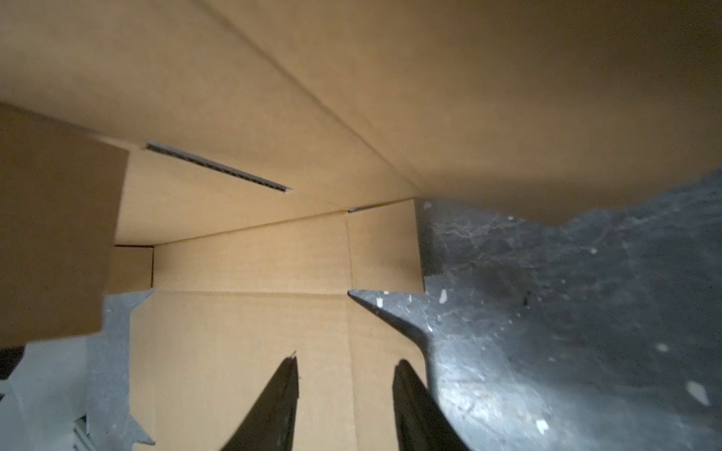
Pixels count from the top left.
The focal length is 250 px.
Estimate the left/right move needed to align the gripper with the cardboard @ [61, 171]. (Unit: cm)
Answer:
left: 6.5 centimetres
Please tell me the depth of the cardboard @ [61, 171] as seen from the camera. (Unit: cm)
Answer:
around 5.7 centimetres
